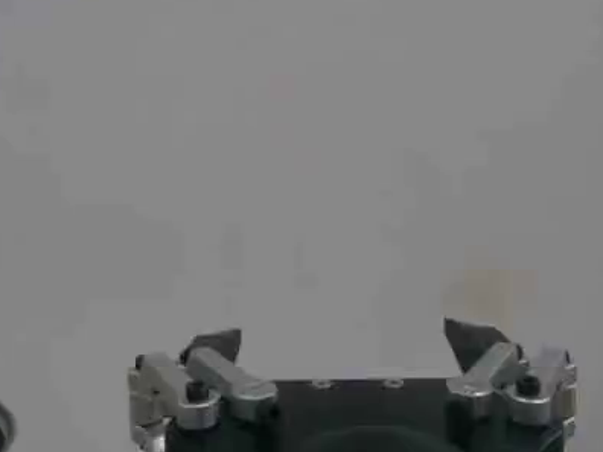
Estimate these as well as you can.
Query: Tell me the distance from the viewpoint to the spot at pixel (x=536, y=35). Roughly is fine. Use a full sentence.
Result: The distance from the camera to the spot at pixel (x=536, y=35) is 23 inches.
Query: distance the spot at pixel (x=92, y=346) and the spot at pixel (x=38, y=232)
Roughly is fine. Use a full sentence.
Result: The spot at pixel (x=38, y=232) lies at a distance from the spot at pixel (x=92, y=346) of about 6 inches.
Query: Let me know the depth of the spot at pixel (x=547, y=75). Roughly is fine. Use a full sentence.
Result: The camera depth at the spot at pixel (x=547, y=75) is 23 inches.
